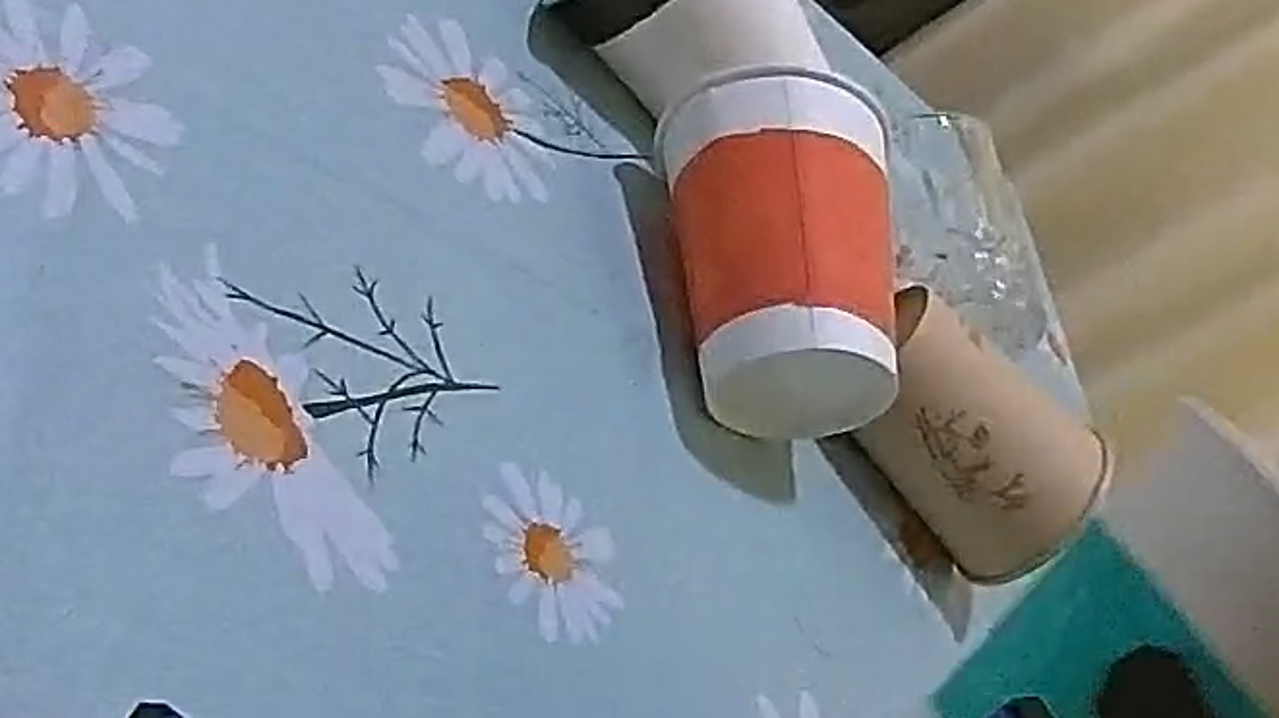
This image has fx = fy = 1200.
(1) Across, is the orange-sleeved cup located at <778, 159> bigger than 10 cm? (Y/N)
Solution: N
(2) What length does the orange-sleeved cup located at <778, 159> have (cm)?
Solution: 10.7 cm
(3) Need depth of the brown paper cup located at <981, 448> from the camera. Use cm.
Solution: 36.6 cm
